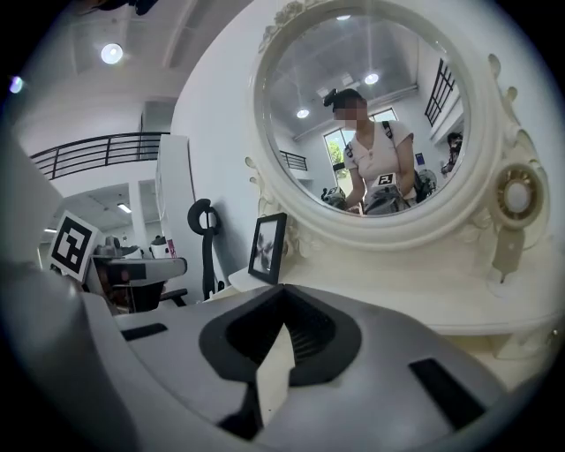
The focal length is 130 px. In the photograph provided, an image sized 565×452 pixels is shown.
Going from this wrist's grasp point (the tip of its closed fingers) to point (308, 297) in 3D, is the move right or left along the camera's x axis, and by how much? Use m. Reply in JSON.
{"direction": "right", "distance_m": 0.023}

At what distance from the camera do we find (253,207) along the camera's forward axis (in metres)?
0.462

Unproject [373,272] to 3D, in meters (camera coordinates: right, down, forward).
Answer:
(0.167, 0.093, 0.213)

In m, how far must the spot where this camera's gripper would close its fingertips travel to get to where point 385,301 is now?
0.204

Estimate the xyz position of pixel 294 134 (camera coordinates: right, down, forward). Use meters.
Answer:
(0.025, -0.209, 0.284)

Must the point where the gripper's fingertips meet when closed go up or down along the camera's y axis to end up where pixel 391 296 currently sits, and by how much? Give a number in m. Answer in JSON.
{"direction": "down", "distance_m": 0.072}

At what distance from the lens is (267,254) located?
30.7 cm

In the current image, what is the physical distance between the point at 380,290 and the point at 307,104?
0.408 metres

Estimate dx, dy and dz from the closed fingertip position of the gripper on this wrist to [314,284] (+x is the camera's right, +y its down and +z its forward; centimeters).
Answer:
(6.9, 7.2, 14.4)

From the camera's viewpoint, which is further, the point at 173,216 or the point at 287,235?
the point at 173,216

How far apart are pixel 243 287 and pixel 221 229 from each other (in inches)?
20.33

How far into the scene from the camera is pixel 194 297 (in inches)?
35.45

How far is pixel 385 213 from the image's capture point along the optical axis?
0.198 meters

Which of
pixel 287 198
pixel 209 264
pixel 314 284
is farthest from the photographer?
pixel 209 264

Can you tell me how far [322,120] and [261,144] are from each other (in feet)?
0.530

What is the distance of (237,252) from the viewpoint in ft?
2.095

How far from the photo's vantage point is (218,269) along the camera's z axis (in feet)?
2.969

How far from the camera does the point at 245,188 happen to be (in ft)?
1.541

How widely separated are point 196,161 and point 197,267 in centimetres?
84.7

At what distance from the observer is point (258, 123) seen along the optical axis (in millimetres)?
315

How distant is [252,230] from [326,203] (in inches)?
12.83

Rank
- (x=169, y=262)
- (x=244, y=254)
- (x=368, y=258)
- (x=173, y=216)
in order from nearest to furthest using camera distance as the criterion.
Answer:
(x=169, y=262)
(x=368, y=258)
(x=244, y=254)
(x=173, y=216)

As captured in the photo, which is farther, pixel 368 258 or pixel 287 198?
pixel 287 198

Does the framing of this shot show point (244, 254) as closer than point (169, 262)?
No

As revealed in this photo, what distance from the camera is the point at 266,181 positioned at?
33.4 centimetres

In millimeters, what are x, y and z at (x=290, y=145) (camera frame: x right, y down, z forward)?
(16, -186, 296)

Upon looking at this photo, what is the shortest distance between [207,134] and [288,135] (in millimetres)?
666
